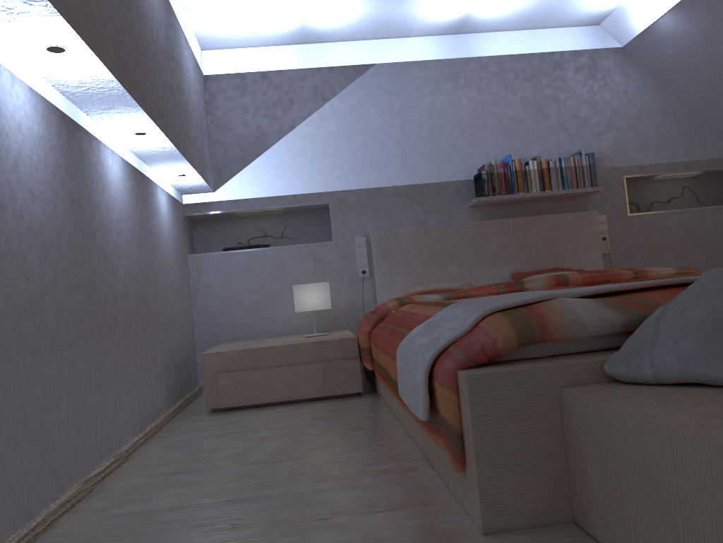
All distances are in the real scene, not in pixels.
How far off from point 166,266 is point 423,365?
240 centimetres

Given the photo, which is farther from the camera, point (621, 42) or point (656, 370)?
point (621, 42)

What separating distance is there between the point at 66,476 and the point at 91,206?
40.0 inches

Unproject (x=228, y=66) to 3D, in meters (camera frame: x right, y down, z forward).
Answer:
(-0.94, -1.45, 4.43)

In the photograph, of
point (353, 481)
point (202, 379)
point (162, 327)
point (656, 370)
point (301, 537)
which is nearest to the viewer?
point (656, 370)

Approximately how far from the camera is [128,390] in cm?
268

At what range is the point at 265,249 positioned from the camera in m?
4.40

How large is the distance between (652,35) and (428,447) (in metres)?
3.73

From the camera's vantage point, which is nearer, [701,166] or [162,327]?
[162,327]

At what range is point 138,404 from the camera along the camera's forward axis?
2804 mm

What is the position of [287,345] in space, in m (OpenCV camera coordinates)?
(-0.41, 0.41, 3.45)

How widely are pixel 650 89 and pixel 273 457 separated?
13.2ft

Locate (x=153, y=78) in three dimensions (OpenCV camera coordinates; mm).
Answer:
(-906, -842, 2729)

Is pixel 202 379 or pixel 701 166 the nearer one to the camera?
pixel 202 379

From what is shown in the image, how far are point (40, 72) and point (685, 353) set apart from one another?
2.02m

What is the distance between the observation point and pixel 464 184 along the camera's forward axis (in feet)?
14.9

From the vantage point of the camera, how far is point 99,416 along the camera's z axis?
7.49ft

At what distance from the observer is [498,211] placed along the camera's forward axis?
14.9ft

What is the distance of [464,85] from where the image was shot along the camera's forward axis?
4.58 meters

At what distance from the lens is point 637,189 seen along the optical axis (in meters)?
4.97

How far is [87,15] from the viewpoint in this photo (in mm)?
1881

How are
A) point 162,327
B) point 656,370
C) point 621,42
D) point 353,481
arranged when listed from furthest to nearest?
point 621,42, point 162,327, point 353,481, point 656,370

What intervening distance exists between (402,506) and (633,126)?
3975 mm
